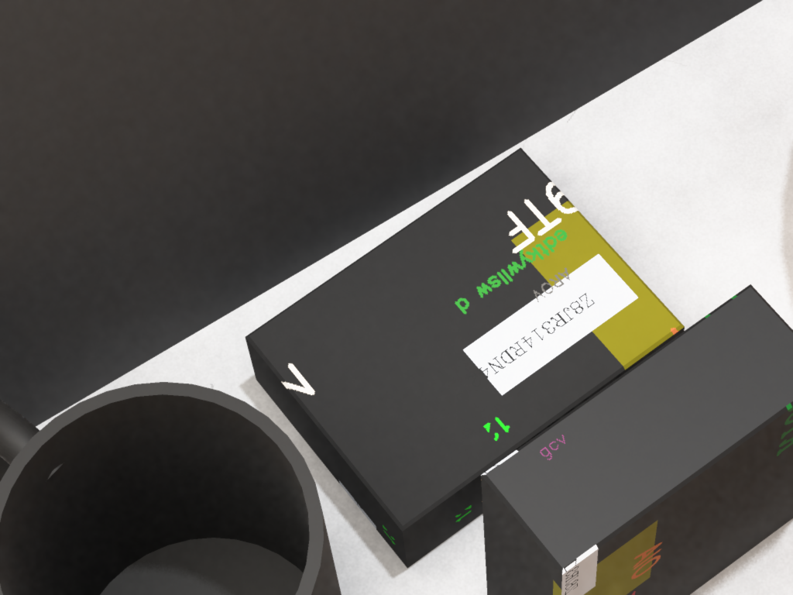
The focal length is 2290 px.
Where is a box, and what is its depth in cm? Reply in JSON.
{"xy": [456, 349], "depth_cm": 56.5}
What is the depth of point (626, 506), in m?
0.482
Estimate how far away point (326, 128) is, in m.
0.556
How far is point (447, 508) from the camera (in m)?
0.554
